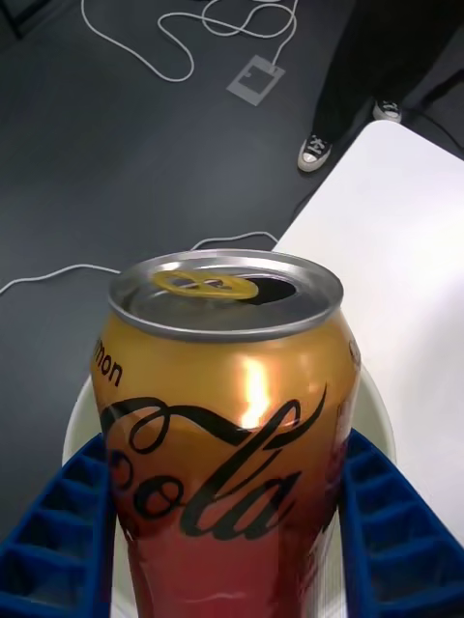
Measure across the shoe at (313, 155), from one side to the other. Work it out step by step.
Actual size: about 10.5 cm
Edges: (301, 148), (324, 162)
Size in pixels = sqrt((324 - 301)^2 + (162 - 148)^2) = 27 px
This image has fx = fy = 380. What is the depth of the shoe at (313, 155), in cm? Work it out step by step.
Distance from the camera = focal length * actual size / size in pixels = 380 * 10.5 / 27 = 147.8 cm
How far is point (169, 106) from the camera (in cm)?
157.4
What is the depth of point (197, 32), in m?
1.682
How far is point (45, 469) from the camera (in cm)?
119.9
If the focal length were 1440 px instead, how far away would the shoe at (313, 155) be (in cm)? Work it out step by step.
Distance from the camera = focal length * actual size / size in pixels = 1440 * 10.5 / 27 = 560.0 cm
